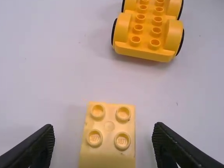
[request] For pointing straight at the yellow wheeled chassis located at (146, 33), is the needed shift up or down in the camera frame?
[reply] up
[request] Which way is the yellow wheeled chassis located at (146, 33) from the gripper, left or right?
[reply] right
